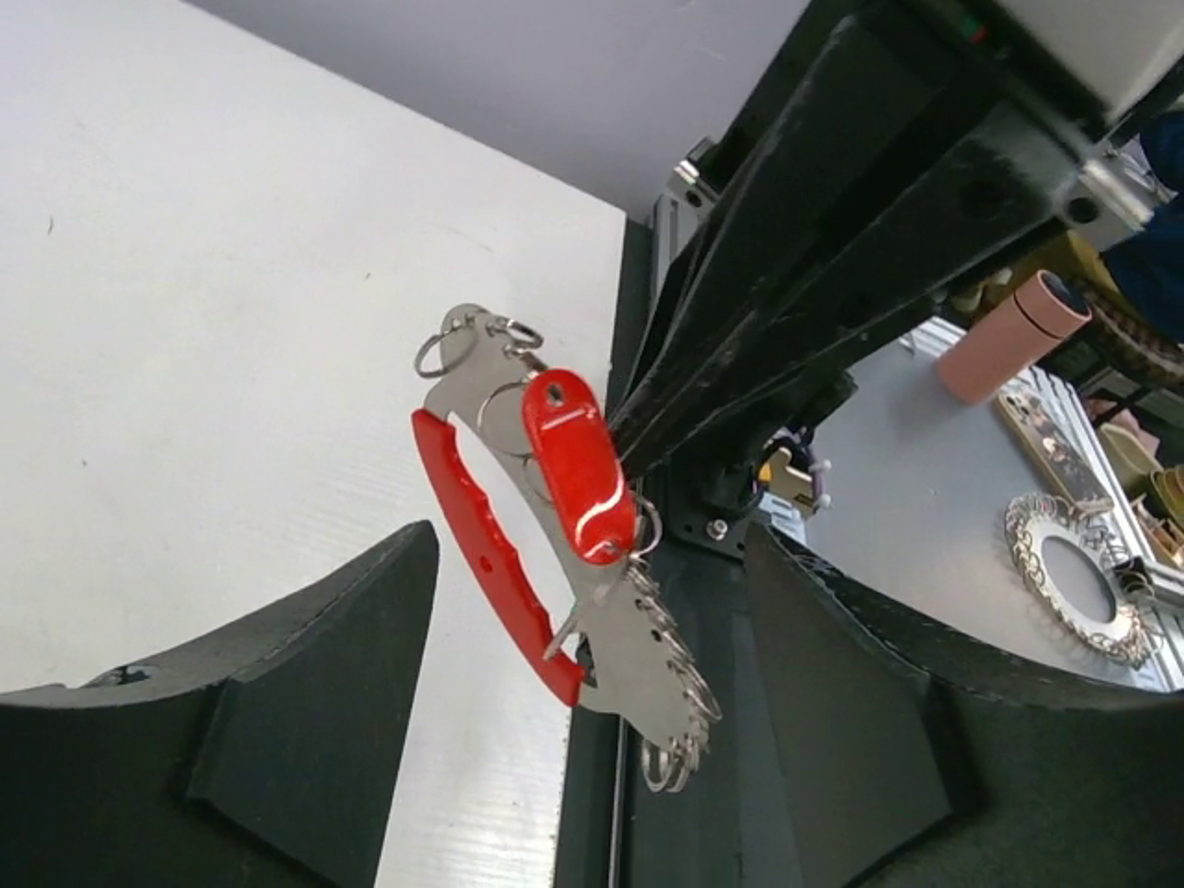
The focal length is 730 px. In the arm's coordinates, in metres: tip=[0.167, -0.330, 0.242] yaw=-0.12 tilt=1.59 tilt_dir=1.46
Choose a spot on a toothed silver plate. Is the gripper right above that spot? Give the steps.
Toothed silver plate: pixel (648, 666)
Spot straight below the gripper: (366, 807)
Offset right in the picture ≈ 0.045 m
Offset up in the picture ≈ 0.003 m
Picture right, in the arm's axes = (cos(yaw), sin(yaw)) = (cos(-0.12), sin(-0.12)) = (0.993, -0.120)
Picture up, in the arm's axes = (-sin(yaw), cos(yaw)) = (0.120, 0.993)
Move = offset right × picture right + offset up × picture up = 0.045 × (0.993, -0.120) + 0.003 × (0.120, 0.993) = (0.045, -0.002) m
New position = tip + move = (0.167, -0.330) + (0.045, -0.002) = (0.212, -0.332) m
Length of the move = √(0.045² + (-0.002)²) = 0.045 m
Lined up (within 0.02 m)? 0.045 ≥ 0.02, so no
